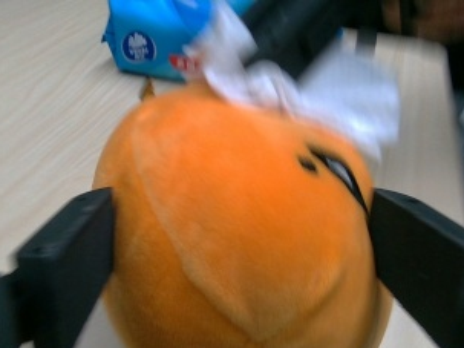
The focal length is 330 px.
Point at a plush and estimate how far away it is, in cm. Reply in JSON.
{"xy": [244, 287], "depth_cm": 7.1}
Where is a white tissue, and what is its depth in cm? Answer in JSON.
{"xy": [343, 95], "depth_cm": 12.2}
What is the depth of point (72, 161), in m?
0.244
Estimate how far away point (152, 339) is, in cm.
7.8
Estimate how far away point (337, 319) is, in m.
0.076
